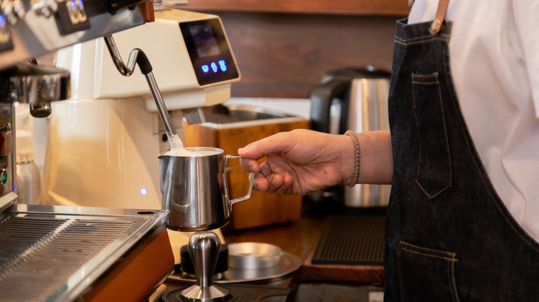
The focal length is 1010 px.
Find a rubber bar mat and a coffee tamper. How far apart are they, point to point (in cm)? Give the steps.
Rubber bar mat: pixel (352, 240), depth ≈ 158.3 cm
Coffee tamper: pixel (204, 268), depth ≈ 120.5 cm
Gap across the image ≈ 20.6 cm
Depth gap = 158.3 - 120.5 = 37.8 cm
Distance = √(gap across the image² + depth gap²) = √(20.6² + 37.8²) = 43.0 cm
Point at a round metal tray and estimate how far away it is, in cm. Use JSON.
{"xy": [253, 275], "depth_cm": 137.3}
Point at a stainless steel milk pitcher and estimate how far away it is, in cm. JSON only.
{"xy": [197, 189], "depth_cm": 114.4}
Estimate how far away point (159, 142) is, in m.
1.41
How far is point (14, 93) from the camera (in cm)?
93.0
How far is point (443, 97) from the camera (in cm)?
118.1
